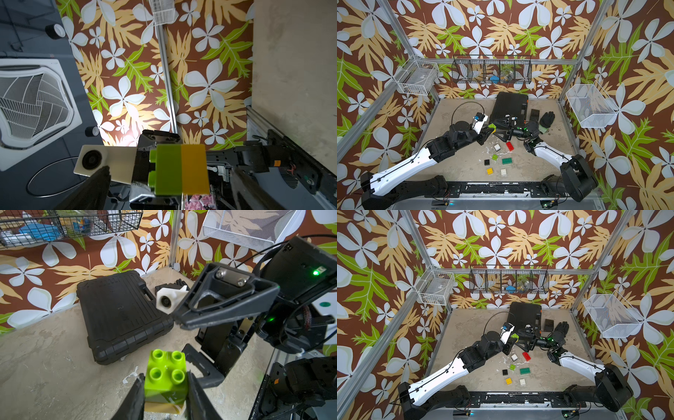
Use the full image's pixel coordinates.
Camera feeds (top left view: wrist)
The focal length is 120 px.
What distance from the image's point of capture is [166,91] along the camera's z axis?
2.245ft

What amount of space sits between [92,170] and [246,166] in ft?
1.37

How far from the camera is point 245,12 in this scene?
547 millimetres

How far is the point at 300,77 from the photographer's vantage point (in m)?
0.33

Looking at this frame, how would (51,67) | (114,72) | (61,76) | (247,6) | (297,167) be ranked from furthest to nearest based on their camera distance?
(61,76) > (51,67) > (114,72) > (247,6) > (297,167)

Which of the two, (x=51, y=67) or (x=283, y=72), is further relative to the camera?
(x=51, y=67)

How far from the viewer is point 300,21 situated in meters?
0.30

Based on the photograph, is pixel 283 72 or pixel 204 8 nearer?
pixel 283 72

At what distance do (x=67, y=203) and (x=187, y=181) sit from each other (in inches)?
2.78

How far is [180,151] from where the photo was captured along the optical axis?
0.10 meters

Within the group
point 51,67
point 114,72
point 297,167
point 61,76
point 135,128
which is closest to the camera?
point 297,167

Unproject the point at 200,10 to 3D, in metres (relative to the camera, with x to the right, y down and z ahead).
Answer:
(0.145, -0.404, 0.566)

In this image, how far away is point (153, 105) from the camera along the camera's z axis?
73.5cm

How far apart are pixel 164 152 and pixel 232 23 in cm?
67.2

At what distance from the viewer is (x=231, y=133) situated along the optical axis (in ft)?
2.39

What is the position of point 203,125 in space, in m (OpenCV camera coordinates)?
(0.209, 0.110, 0.737)

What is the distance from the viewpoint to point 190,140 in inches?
30.91

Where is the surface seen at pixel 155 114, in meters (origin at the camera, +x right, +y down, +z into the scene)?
(-0.077, 0.052, 0.749)

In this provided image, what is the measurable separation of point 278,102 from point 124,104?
72.0 centimetres

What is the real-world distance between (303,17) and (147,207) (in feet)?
1.61

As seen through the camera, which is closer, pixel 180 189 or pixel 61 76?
pixel 180 189

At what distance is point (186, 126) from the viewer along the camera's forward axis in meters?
0.76

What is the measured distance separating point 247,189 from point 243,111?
2.311 ft
